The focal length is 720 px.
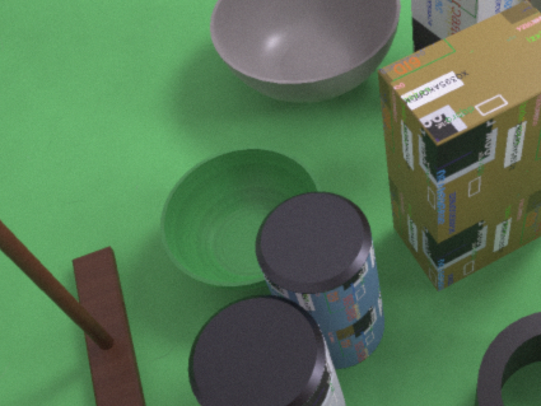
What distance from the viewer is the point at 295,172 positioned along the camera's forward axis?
53.8 centimetres

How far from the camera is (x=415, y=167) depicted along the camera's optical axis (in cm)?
41.3

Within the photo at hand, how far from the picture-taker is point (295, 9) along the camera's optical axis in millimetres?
658

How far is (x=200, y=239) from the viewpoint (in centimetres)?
54.8

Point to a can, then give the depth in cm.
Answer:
[269,383], 37.1 cm

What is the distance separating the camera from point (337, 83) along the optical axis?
55.4cm

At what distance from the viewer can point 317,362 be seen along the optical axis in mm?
373

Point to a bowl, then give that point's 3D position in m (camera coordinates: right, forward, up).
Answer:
(228,213), at (-0.032, 0.564, -0.008)

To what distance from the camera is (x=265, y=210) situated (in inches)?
22.04

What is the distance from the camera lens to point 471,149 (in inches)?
14.88

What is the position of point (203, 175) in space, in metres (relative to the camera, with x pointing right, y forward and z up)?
(-0.050, 0.551, 0.021)
